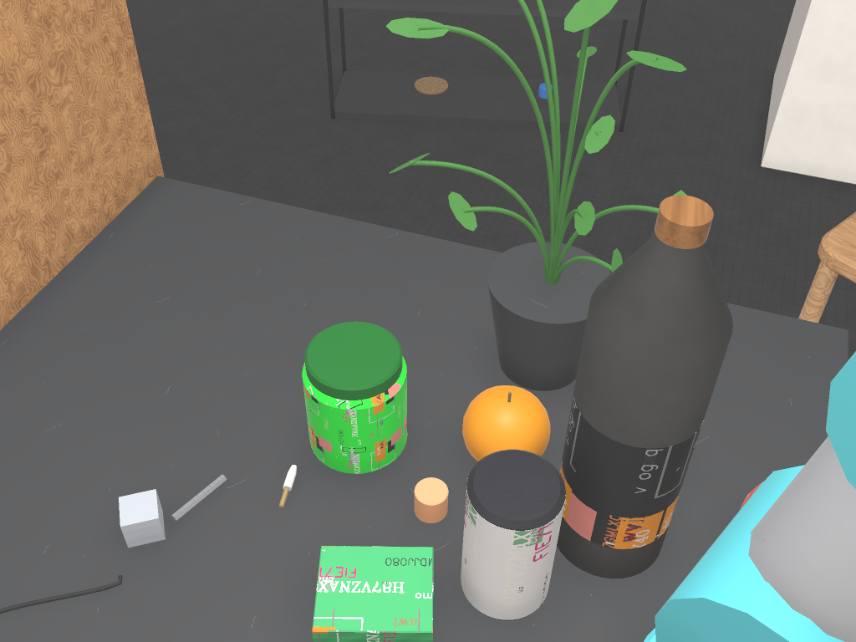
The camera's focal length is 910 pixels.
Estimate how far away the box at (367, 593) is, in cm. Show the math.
Real span: about 8.3 cm
Endpoints: (316, 593), (432, 593)
Span in the image = 432 - 316 = 116 px
Distance from the camera = focal length * real span / span in the image = 910 * 8.3 / 116 = 65.1 cm
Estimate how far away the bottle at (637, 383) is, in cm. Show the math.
Real span: about 8.4 cm
Endpoints: (578, 364), (707, 407)
Span in the image = sqrt((707 - 578)^2 + (407 - 364)^2) = 136 px
Distance from the camera = focal length * real span / span in the image = 910 * 8.4 / 136 = 56.2 cm
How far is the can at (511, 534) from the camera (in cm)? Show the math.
Real span: about 6.3 cm
Endpoints: (464, 531), (557, 538)
Span in the image = sqrt((557 - 464)^2 + (538 - 531)^2) = 93 px
Distance from the camera = focal length * real span / span in the image = 910 * 6.3 / 93 = 61.6 cm
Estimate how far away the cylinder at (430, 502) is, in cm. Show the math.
Real span: about 3.5 cm
Endpoints: (430, 477), (430, 522)
Span in the image = 522 - 477 = 45 px
Distance from the camera = focal length * real span / span in the image = 910 * 3.5 / 45 = 70.8 cm
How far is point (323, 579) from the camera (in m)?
0.655
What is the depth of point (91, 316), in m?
0.900
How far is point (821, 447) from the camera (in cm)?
42.9
